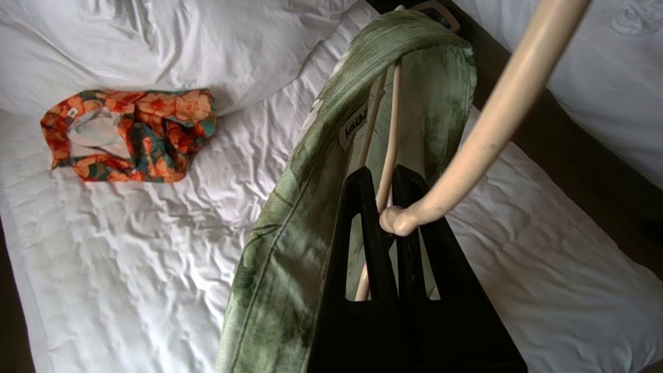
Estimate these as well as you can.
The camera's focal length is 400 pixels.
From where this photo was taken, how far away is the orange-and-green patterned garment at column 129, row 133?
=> ~96.8 centimetres
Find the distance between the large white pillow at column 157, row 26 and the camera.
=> ~97.7 centimetres
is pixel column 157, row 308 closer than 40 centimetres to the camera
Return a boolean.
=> false
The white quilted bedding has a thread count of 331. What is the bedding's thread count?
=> 331 thread count
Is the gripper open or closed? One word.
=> Closed
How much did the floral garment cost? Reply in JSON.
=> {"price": null, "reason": "can't tell from the photo"}
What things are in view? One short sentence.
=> A floral garment, a green patterned garment, a pale rod-like hanger and a black gripper are seen over a bed with white bedding.
